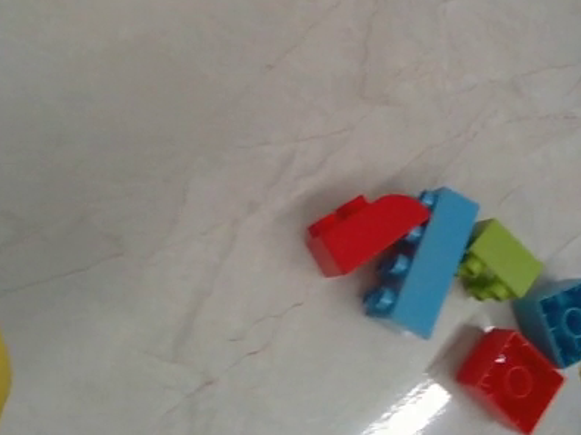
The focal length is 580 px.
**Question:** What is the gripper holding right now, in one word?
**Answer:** Nothing

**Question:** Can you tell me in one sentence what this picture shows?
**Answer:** A handful of red, blue and lime green toy building bricks lie on a pale, marble-patterned surface.

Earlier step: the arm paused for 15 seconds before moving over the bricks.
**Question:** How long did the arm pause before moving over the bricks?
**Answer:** 15 seconds

**Question:** For my lab report, what is the width of the curved red brick near (365, 232) (centimetres)?
**Answer:** About 2.5 centimetres

